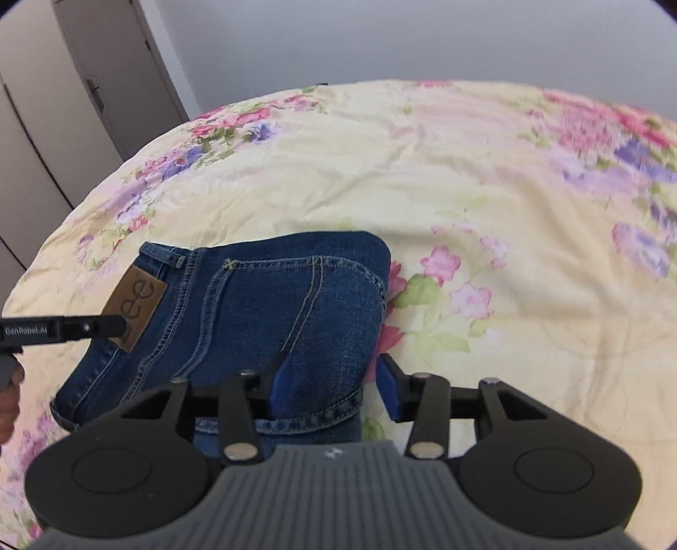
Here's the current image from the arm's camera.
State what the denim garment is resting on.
The denim garment is resting on a flowery bed cover.
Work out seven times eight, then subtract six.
Fifty
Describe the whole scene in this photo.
A folded pair of dark blue denim jeans lies on a cream bed cover printed with pink and purple flowers. A dark gripper with blue-tipped jaws reaches in from the bottom, and part of another dark device and some fingers show at the left edge. A pale wall and a grey door are in the background.
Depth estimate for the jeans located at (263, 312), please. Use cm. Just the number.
20
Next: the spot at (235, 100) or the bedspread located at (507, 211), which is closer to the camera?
bedspread located at (507, 211)
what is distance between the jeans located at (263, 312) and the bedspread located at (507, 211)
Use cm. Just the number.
23
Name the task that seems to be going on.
Folding a pair of jeans
